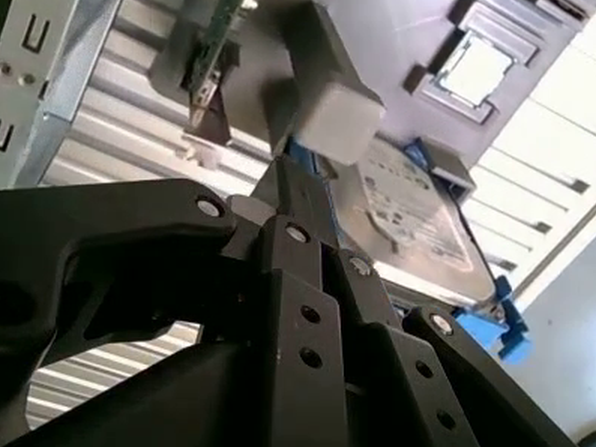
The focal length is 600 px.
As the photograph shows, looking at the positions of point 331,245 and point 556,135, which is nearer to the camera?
point 331,245

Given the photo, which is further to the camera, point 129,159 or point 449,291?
point 129,159

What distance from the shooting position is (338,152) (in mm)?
234

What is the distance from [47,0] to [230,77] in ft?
0.625

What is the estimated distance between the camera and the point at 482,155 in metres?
0.399

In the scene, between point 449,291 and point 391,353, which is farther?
point 449,291

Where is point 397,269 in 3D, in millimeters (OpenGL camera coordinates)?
(44, -20, -265)

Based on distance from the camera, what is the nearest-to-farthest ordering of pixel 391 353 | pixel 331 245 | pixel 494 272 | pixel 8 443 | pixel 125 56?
pixel 8 443 < pixel 391 353 < pixel 331 245 < pixel 125 56 < pixel 494 272

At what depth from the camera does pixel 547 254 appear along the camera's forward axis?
463 mm

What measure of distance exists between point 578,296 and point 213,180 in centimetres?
151.8

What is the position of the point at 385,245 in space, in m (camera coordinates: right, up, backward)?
(0.040, -0.010, -0.276)

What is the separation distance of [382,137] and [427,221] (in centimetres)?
8.6

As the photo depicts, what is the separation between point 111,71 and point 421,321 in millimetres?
292

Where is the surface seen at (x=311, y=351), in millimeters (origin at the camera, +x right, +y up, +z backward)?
(2, -18, -84)

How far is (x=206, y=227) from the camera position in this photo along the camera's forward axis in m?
0.106

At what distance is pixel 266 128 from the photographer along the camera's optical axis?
0.375 meters

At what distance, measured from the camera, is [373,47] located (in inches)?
13.74

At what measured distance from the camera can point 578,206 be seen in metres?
0.440

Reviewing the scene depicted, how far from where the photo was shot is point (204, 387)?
0.257ft

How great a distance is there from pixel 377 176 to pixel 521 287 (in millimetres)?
218

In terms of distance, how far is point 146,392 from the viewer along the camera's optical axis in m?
0.072

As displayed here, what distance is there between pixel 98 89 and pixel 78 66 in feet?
0.072

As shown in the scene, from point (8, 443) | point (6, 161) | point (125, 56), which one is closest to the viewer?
point (8, 443)
